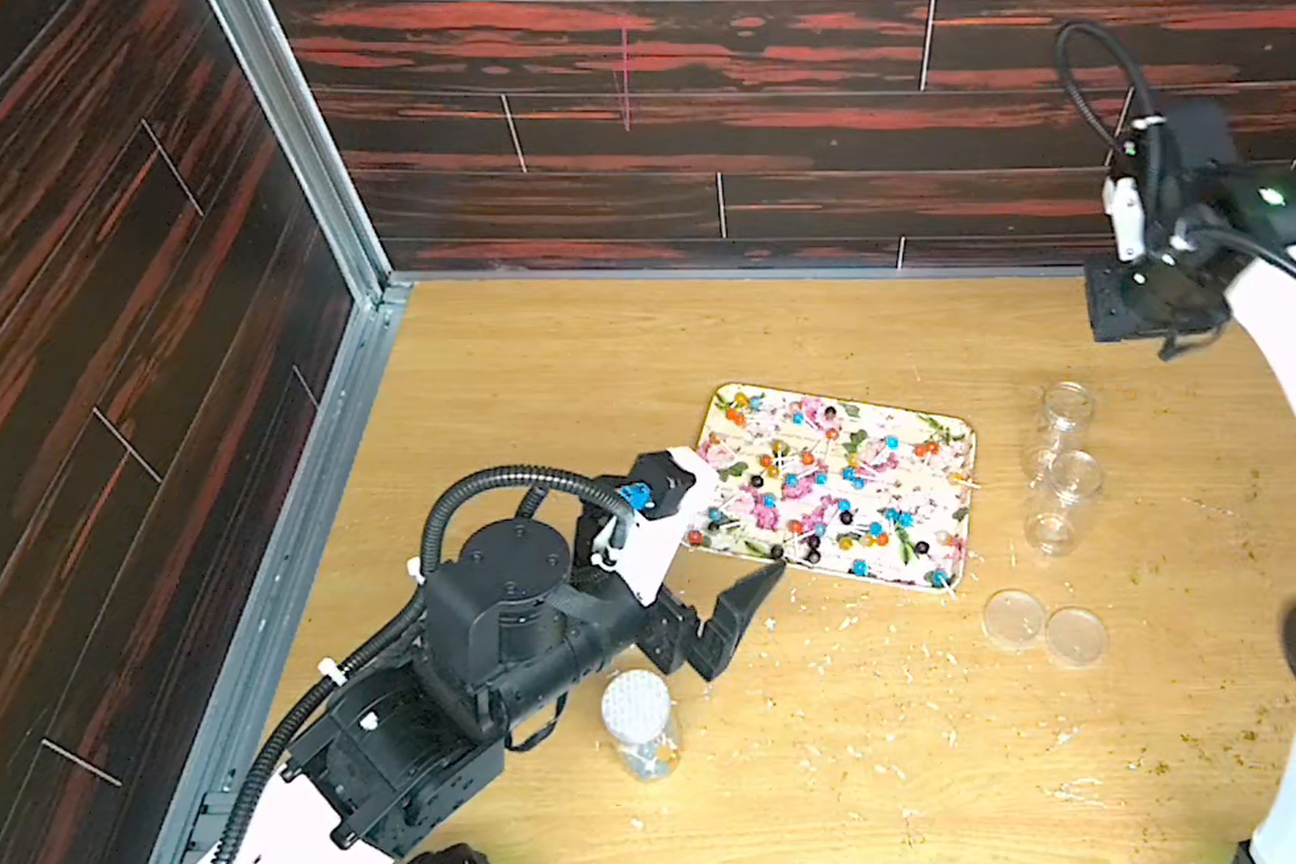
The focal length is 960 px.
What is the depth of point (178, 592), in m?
0.879
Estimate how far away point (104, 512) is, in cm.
78.0
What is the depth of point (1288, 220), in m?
0.559
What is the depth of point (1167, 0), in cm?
95.1
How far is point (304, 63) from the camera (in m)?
1.025
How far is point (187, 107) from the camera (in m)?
0.891
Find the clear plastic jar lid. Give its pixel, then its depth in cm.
(1013, 617), 93.4 cm
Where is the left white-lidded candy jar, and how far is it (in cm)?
(637, 708), 76.3 cm
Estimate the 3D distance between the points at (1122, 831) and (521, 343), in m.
0.826
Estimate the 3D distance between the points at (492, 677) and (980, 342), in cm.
78.0
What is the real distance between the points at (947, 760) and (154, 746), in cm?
69.8
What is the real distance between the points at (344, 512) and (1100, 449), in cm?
81.2
